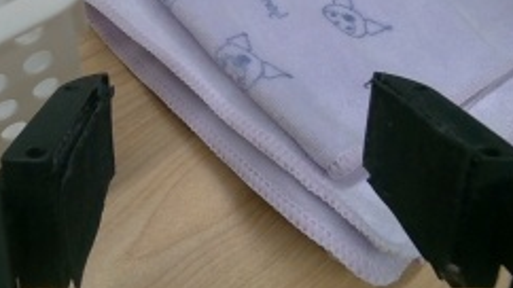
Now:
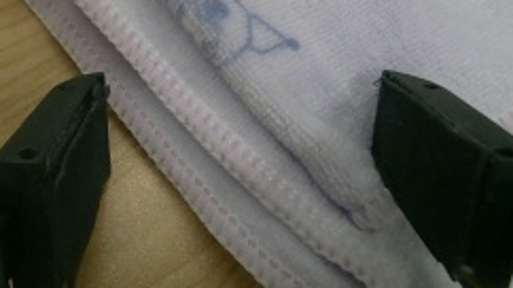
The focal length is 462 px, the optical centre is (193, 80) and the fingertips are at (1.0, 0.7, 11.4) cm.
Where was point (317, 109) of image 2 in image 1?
[304, 108]
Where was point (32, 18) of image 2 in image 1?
[135, 79]
